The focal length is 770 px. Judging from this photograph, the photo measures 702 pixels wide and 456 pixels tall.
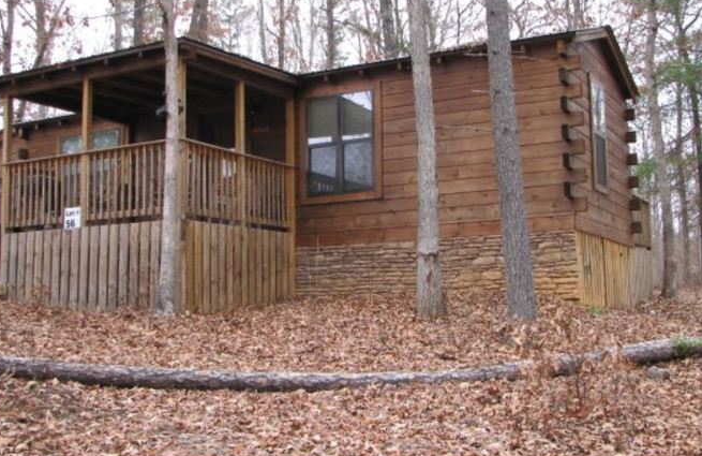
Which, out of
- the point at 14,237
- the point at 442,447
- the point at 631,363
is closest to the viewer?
the point at 442,447

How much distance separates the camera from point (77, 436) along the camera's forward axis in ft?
18.7

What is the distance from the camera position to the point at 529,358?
7137mm

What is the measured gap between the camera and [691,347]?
8.83 meters

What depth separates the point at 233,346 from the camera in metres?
9.10

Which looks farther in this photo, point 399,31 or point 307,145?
point 399,31

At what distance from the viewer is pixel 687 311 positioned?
47.1 ft

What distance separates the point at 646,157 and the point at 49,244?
25.6 m

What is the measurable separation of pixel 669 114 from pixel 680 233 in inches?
427

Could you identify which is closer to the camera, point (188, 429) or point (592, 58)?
point (188, 429)

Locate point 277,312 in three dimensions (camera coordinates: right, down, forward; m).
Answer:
(-1.14, 1.30, 11.89)

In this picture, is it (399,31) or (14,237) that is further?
(399,31)

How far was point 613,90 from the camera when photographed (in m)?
15.7

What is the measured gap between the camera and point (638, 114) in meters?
26.7

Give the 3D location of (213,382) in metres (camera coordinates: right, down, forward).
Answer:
(-1.30, 1.46, 7.30)

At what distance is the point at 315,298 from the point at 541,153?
15.2ft

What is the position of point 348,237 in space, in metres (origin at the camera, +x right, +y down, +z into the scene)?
(-0.04, 0.17, 13.93)

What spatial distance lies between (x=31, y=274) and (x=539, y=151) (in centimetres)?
865

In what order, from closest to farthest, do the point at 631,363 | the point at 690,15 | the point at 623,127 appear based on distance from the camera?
the point at 631,363 < the point at 623,127 < the point at 690,15

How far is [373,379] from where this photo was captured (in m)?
7.39

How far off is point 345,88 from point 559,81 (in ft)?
12.5

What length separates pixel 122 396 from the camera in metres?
6.92

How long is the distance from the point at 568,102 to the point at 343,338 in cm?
566
